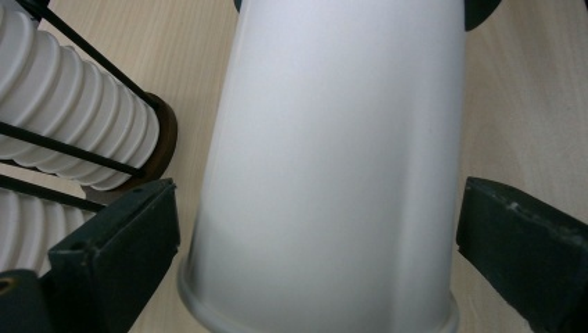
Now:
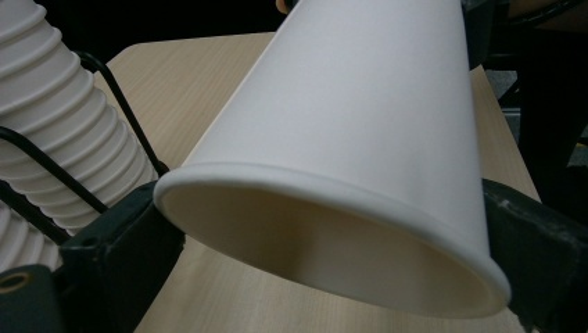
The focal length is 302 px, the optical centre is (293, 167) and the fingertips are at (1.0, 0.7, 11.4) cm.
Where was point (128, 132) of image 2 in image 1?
[100, 73]
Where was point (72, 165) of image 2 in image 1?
[57, 130]
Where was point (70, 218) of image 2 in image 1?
[84, 176]
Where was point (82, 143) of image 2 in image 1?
[55, 104]
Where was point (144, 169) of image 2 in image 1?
[136, 110]
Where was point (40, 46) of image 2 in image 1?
out of view
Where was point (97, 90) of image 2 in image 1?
[42, 34]
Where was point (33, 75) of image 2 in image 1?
out of view
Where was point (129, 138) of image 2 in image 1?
[105, 79]
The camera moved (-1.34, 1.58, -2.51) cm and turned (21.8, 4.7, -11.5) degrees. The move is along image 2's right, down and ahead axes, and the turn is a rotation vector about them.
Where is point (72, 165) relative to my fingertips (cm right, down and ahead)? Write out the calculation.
In image 1: (57, 130)
Lens distortion: small
Without the rotation = (57, 130) rotated by (-21.8, -4.7, 11.5) degrees = (17, 194)
Shift in x = 17 − 72 = -55 px
Pixels from centre = 17 − 293 = -276 px
Depth = (focal length × move right − pixels from centre × move ahead) ÷ shift = (302 × (-1.34) − (-276) × (-2.51)) ÷ (-55) = (-404.68 − 692.76) ÷ (-55) = -1097.44 ÷ (-55) = 20.0 cm
Right of the camera ≈ -14.8 cm
Down from the camera ≈ -0.1 cm
From the fingertips = (right, down, depth) − fingertips = (-14.8, -0.1, 20.0) − (1.0, 0.7, 11.4) = (-15.8, -0.8, 8.6) cm
Would the fingertips close on that exact spot? no
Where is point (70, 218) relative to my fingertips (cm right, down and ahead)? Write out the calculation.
In image 1: (84, 176)
Lens distortion: small
Without the rotation = (84, 176) rotated by (-21.8, -4.7, 11.5) degrees = (21, 250)
Shift in x = 21 − 70 = -49 px
Pixels from centre = 21 − 293 = -272 px
Depth = (focal length × move right − pixels from centre × move ahead) ÷ shift = (302 × (-1.34) − (-272) × (-2.51)) ÷ (-49) = (-404.68 − 682.72) ÷ (-49) = -1087.4 ÷ (-49) = 22.2 cm
Right of the camera ≈ -16.7 cm
Down from the camera ≈ 3.8 cm
From the fingertips = (right, down, depth) − fingertips = (-16.7, 3.8, 22.2) − (1.0, 0.7, 11.4) = (-17.7, 3.1, 10.8) cm
Would the fingertips close on that exact spot? no
